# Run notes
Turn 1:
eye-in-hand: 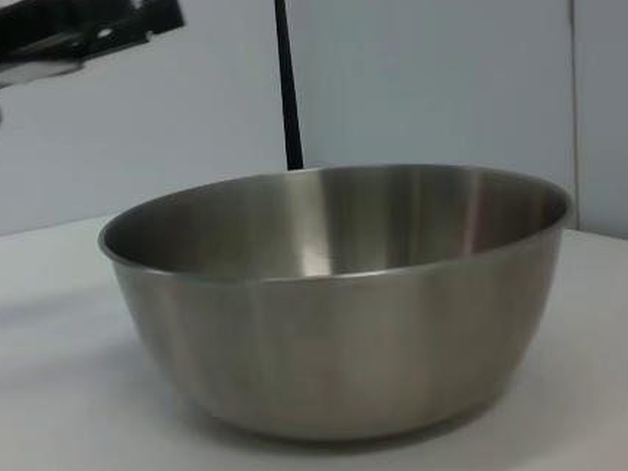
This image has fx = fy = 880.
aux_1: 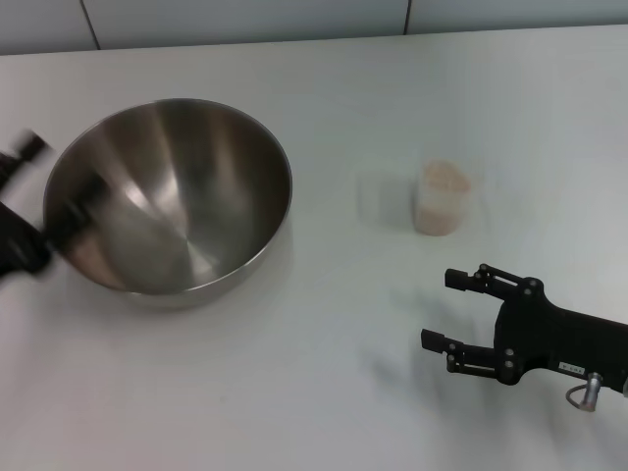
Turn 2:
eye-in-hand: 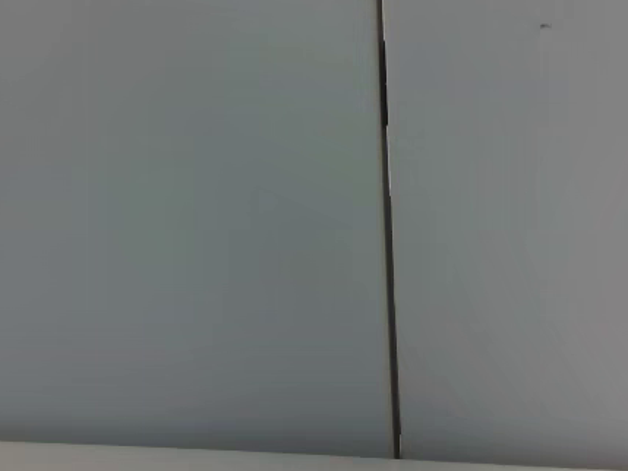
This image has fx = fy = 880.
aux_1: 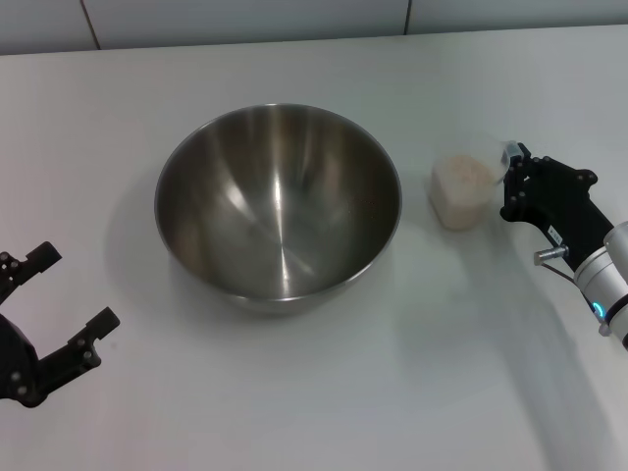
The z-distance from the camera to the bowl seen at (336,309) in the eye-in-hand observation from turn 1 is 33.5 centimeters.
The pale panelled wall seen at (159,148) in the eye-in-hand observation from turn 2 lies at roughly 45.9 centimeters from the camera.
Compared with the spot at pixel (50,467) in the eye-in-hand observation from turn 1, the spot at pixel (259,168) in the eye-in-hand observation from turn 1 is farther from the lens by 60.0 centimeters.
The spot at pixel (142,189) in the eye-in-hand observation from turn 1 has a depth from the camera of 91.8 centimeters.
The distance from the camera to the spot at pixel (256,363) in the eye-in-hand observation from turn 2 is 47.1 centimeters.
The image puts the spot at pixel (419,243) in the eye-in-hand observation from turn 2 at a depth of 44.4 centimeters.
